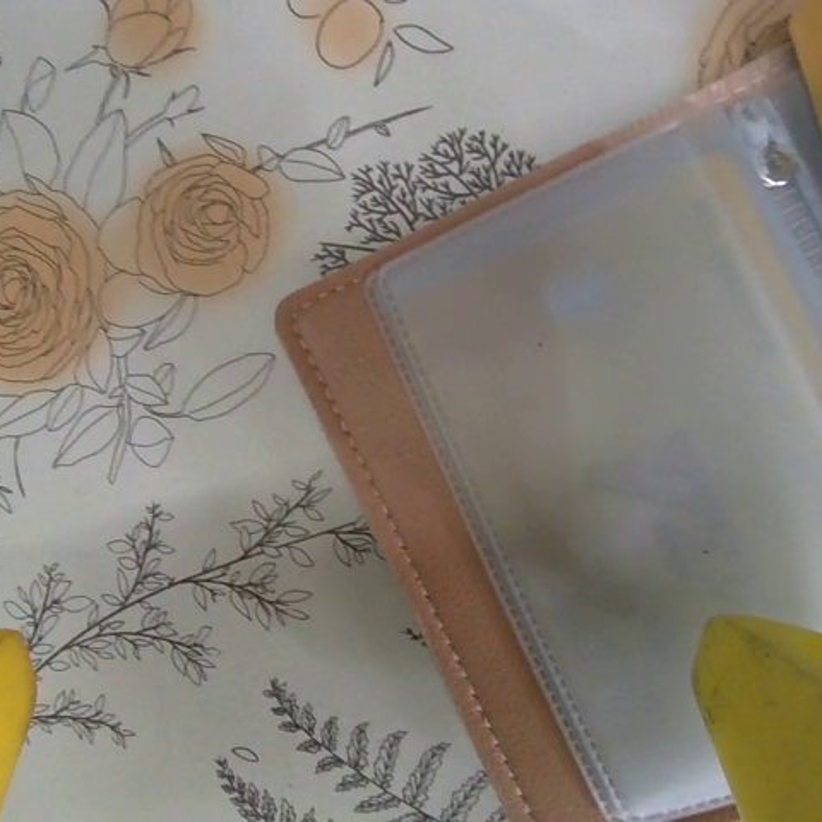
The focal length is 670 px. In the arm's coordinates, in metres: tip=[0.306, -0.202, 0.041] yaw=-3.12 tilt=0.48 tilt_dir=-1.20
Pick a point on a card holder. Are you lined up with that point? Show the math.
Card holder: at (601, 394)
Going straight down, the gripper lands at: (388, 602)
Error right in the image ≈ 0.037 m
Error up in the image ≈ 0.036 m
Image right, in the arm's axes = (cos(yaw), sin(yaw)) = (cos(-3.12), sin(-3.12)) = (-1.000, -0.022)
Image up, in the arm's axes = (-sin(yaw), cos(yaw)) = (0.022, -1.000)
Move = error right × image right + error up × image up = 0.037 × (-1.000, -0.022) + 0.036 × (0.022, -1.000) = (-0.036, -0.037) m
Goal = tip + move = (0.306, -0.202) + (-0.036, -0.037) = (0.270, -0.239) m
Distance to move = √((-0.036)² + (-0.037)²) = 0.052 m
Lined up (within 0.02 m)? 0.052 ≥ 0.02, so no
